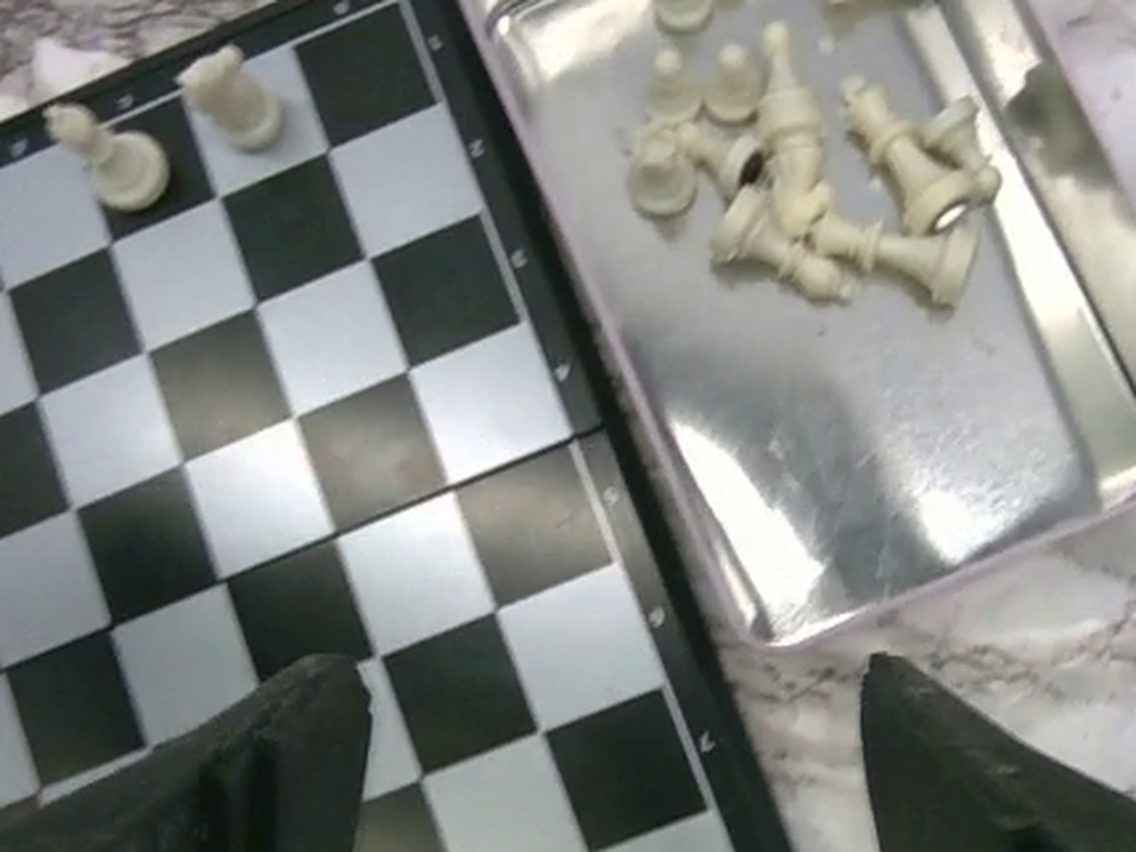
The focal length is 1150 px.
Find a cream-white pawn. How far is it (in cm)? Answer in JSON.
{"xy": [125, 157], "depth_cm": 29.1}
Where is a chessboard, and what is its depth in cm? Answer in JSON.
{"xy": [22, 456], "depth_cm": 29.8}
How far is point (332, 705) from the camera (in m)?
0.127
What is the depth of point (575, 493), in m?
0.283
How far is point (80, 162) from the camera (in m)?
0.305
